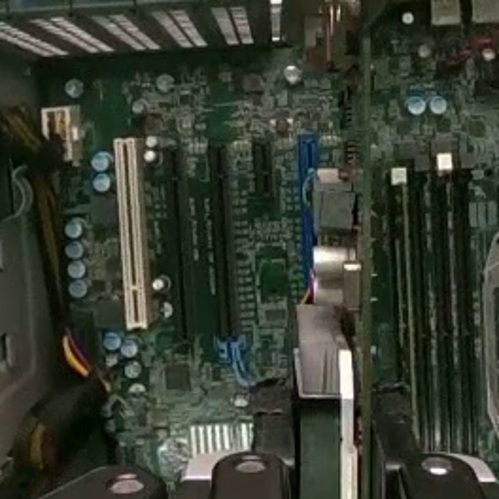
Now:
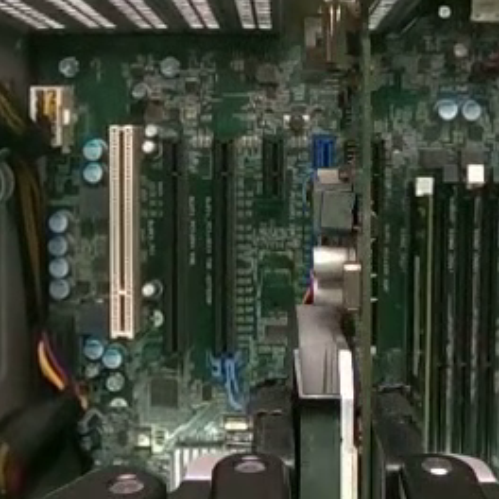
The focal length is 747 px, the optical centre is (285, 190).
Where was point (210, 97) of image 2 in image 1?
[203, 107]
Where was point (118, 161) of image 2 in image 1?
[123, 170]
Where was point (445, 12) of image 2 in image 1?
[408, 18]
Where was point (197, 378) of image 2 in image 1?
[206, 362]
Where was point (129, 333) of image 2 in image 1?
[143, 324]
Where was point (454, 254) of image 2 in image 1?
[431, 235]
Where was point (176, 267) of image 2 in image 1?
[182, 263]
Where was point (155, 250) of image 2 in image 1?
[162, 248]
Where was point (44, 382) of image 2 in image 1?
[70, 371]
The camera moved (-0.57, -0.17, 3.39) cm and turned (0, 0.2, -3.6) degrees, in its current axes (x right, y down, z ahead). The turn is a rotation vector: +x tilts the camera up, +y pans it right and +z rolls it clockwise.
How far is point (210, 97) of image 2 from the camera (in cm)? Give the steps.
In image 1: (203, 107)
Lens distortion: small
Without the rotation = (203, 107) rotated by (0, -0.2, 3.6) degrees = (206, 102)
Disparity in y = 102 - 97 = 5 px, too small to triangulate
Estimated depth: about 30.9 cm
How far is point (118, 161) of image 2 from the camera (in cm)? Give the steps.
In image 1: (123, 170)
Lens distortion: small
Without the rotation = (123, 170) rotated by (0, -0.2, 3.6) degrees = (122, 160)
Disparity in x = 122 - 118 = 4 px, too small to triangulate
Estimated depth: about 29.6 cm
